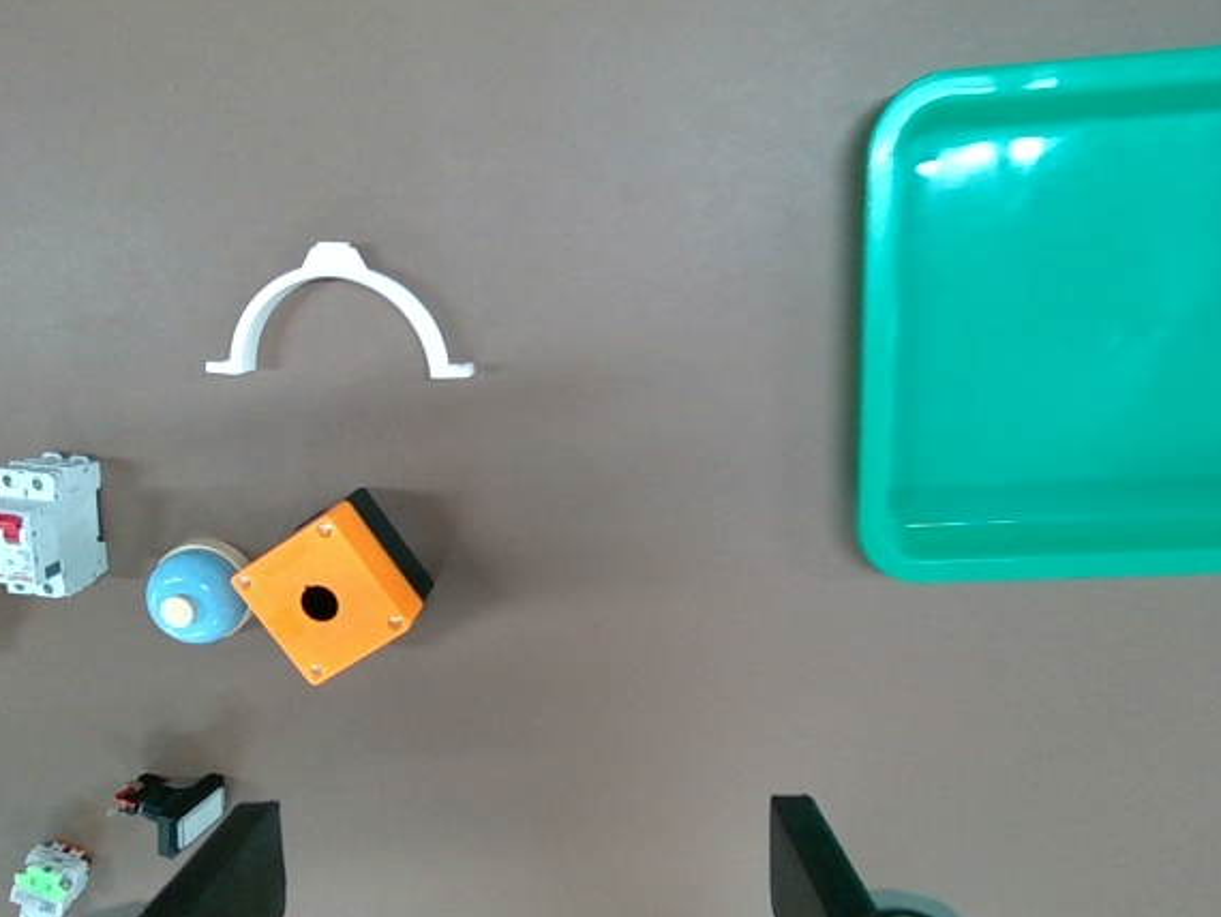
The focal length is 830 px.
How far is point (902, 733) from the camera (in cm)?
52.7
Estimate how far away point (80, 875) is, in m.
0.58
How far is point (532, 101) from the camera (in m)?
0.43
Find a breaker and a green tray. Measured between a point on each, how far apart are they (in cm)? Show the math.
Breaker: pixel (35, 540), depth: about 46.1 cm
Green tray: pixel (1063, 271), depth: about 44.0 cm
Offset in the image plane: about 58.3 cm
Depth offset = 46.1 - 44.0 = 2.1 cm
Total distance = sqrt(offset in the image plane^2 + depth offset^2) = sqrt(58.3^2 + 2.1^2) = 58.3 cm
